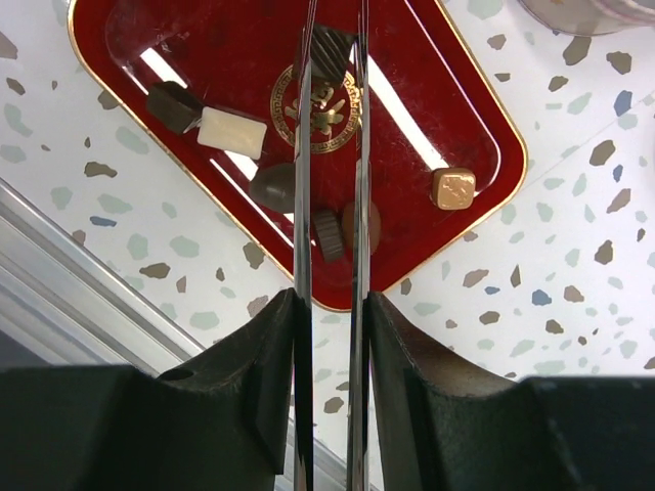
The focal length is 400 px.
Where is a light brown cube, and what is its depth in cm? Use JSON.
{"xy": [453, 187], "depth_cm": 25.9}
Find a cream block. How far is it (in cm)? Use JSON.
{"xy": [232, 133], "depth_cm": 22.8}
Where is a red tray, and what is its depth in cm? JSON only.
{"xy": [205, 40], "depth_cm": 22.5}
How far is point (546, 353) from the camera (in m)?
0.332
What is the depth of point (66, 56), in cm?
22.4
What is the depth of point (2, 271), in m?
0.265
